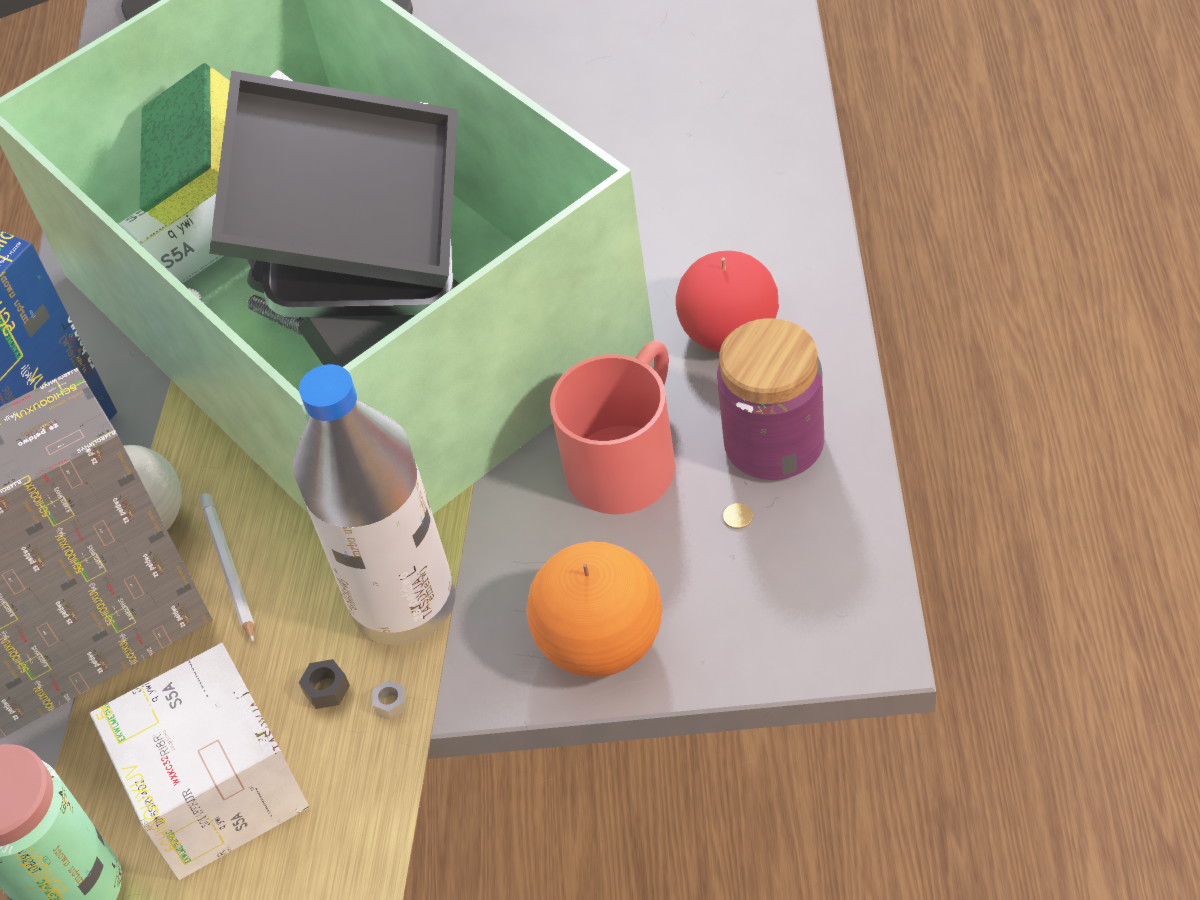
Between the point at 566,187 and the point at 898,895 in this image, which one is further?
the point at 898,895

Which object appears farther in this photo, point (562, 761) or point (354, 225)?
point (562, 761)

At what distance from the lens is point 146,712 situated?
1107 millimetres

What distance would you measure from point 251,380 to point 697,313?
30.5 centimetres

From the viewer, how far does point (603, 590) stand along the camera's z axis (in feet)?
3.68

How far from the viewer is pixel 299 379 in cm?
134.4

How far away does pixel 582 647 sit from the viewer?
1123 mm

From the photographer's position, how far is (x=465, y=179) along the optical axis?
1.40 m

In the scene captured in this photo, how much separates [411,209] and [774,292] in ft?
0.82

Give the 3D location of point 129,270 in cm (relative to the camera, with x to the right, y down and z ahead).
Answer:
(-31.0, -11.8, 125.0)

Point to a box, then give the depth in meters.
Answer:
(198, 761), 1.083 meters

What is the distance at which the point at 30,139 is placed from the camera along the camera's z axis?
134.0 cm

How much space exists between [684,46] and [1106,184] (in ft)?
3.41

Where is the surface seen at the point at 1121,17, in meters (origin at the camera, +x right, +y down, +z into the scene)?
(0.706, -0.585, 2.570)

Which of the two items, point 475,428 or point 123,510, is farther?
point 475,428

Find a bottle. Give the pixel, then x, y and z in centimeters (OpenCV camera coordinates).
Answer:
(371, 512), at (-13.1, 3.6, 109.2)

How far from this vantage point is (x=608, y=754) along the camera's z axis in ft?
6.49

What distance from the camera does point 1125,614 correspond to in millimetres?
2009

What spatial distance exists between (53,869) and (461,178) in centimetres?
59.8
